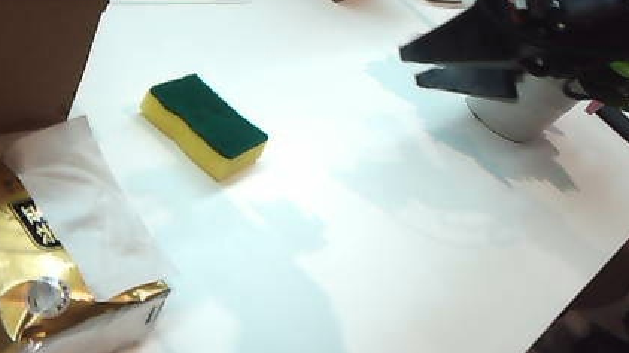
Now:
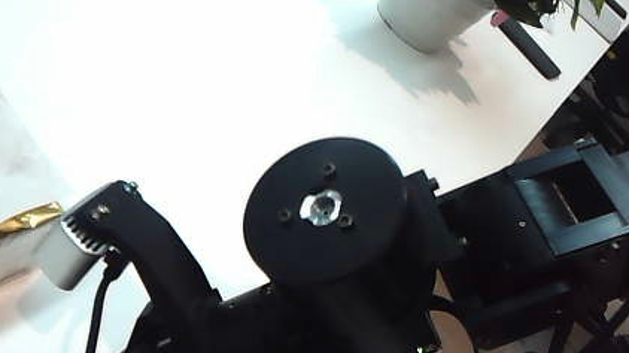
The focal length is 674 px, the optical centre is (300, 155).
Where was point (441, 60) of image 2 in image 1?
[536, 149]
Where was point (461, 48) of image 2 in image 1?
[557, 136]
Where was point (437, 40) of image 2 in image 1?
[530, 130]
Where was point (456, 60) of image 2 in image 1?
[552, 148]
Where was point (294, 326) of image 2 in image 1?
moved
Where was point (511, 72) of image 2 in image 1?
[614, 159]
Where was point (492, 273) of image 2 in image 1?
moved
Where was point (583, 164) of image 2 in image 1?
moved
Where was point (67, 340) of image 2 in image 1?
out of view
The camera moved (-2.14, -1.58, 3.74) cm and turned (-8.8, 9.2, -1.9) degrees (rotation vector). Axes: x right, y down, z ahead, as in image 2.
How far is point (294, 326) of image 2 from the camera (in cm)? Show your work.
Same point in image 1: it moved, so can't triangulate
Estimated depth ~ 28.3 cm
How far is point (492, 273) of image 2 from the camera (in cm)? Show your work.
Same point in image 1: it moved, so can't triangulate
Estimated depth ~ 27.6 cm
